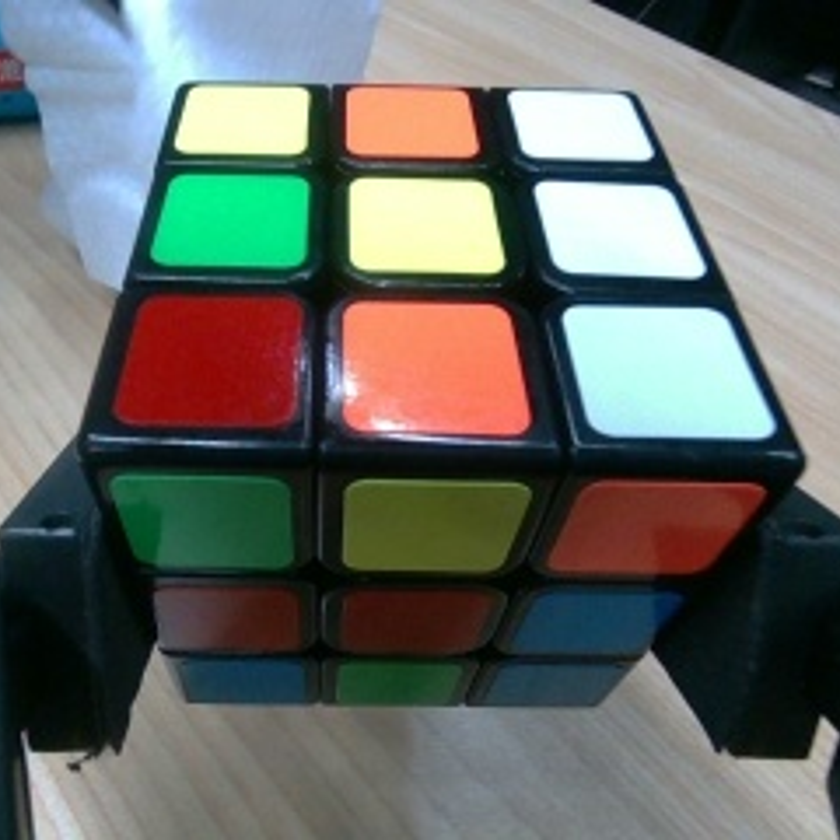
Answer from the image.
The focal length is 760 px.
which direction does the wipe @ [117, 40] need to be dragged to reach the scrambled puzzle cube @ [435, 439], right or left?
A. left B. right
B
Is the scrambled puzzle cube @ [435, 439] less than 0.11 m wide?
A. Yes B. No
A
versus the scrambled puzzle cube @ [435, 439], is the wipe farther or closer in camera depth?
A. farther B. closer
A
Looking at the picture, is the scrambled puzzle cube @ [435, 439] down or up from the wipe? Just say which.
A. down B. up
A
